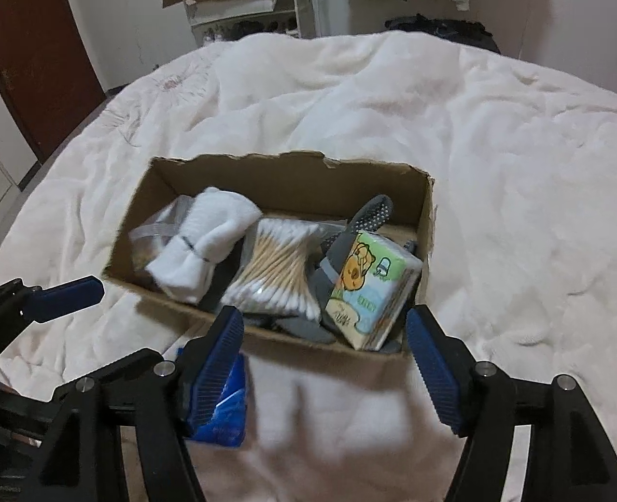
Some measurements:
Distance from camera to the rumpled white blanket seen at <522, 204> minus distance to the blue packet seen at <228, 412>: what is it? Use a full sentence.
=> The depth of the rumpled white blanket seen at <522, 204> exceeds that of the blue packet seen at <228, 412> by 7.4 centimetres.
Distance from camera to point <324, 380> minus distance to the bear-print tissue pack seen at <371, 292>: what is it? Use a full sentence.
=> The depth of point <324, 380> exceeds that of the bear-print tissue pack seen at <371, 292> by 3.4 centimetres.
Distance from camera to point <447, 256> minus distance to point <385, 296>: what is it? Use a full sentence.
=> The depth of point <447, 256> exceeds that of point <385, 296> by 7.7 centimetres.
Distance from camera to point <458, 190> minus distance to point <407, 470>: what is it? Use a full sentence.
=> The depth of point <458, 190> exceeds that of point <407, 470> by 10.7 centimetres.
